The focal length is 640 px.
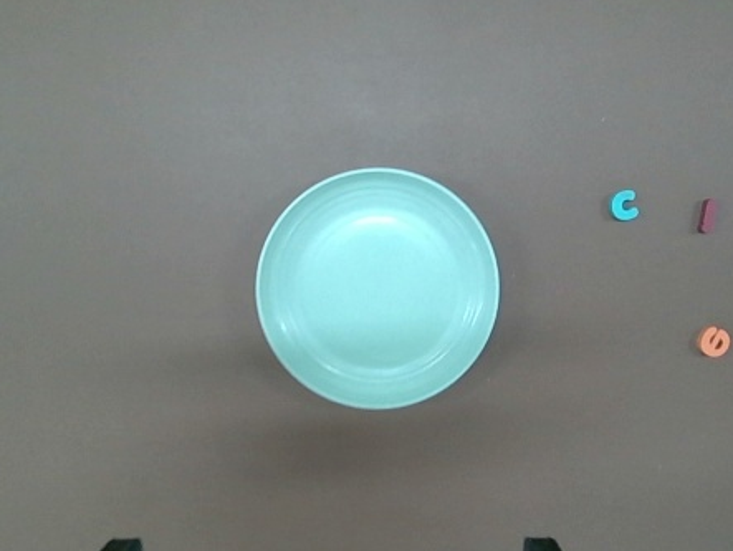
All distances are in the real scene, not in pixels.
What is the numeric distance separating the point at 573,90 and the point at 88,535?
0.573 meters

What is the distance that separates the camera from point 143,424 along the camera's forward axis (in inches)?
21.95

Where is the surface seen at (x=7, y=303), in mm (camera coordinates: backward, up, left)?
(-547, -24, 306)

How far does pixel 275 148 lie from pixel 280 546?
0.352 metres

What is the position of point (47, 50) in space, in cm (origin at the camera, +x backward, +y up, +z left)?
(-52.7, 18.1, 25.7)

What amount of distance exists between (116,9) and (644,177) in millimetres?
453

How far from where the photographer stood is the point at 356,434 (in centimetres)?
55.9

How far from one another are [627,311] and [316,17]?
35.8 centimetres

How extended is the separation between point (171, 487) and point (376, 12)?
0.441 metres

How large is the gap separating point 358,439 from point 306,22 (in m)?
0.351

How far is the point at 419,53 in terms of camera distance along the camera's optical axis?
0.528 meters

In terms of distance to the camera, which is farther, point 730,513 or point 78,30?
point 730,513

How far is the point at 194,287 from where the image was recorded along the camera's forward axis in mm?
546

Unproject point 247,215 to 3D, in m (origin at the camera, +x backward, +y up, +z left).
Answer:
(-0.540, 0.049, 0.099)

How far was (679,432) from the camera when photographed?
56.0 cm

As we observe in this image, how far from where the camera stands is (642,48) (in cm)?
52.8

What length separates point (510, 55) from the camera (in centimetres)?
52.8

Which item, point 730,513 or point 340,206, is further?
point 730,513

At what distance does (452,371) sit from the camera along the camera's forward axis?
53.1 centimetres

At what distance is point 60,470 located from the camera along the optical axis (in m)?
0.562
